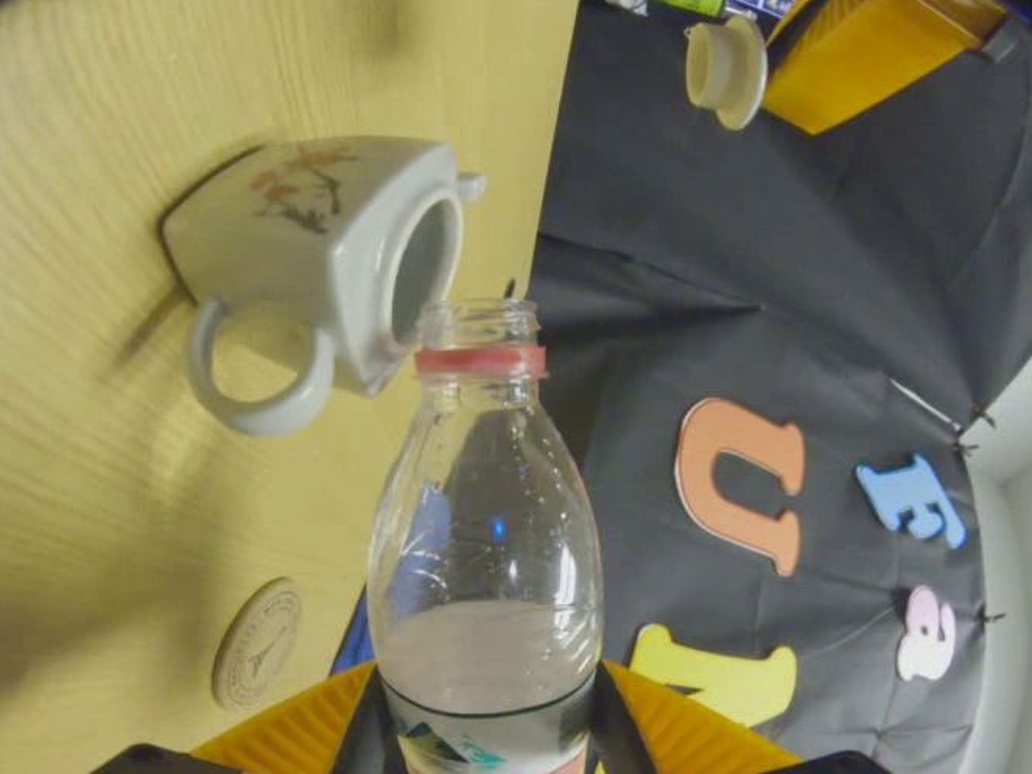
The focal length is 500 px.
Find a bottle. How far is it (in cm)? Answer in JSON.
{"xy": [486, 541], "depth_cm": 10.7}
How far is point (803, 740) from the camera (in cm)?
58.8
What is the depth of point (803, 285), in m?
0.941
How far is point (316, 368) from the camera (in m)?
0.124
